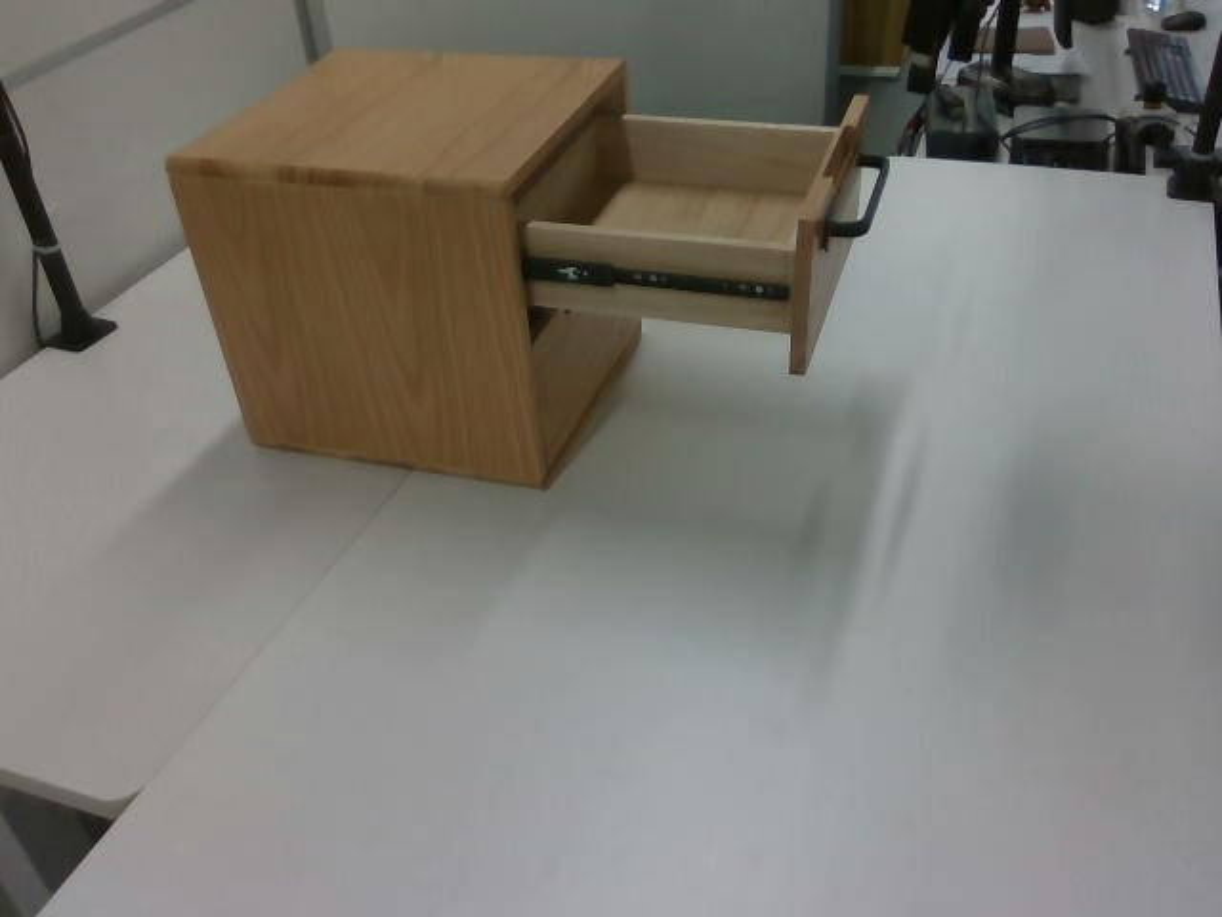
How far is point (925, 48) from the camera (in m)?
0.958
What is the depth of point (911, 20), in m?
0.954
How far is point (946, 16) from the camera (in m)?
0.968
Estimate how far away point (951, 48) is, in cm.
106.5
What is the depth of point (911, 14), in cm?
95.2
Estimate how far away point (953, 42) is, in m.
1.061
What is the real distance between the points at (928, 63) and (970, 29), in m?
0.097
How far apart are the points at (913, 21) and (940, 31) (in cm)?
2.7
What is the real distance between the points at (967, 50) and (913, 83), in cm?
10.0
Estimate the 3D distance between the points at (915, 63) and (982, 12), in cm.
10.4
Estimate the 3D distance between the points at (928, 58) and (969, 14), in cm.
10.1
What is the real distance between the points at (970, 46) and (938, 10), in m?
0.129
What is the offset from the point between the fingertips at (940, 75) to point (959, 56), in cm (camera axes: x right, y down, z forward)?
2.5, -2.6, 2.5
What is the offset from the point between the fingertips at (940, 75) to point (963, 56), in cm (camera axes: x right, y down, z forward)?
2.7, -2.5, 2.3
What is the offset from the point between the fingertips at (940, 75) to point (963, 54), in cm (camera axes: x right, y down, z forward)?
2.7, -2.6, 2.2
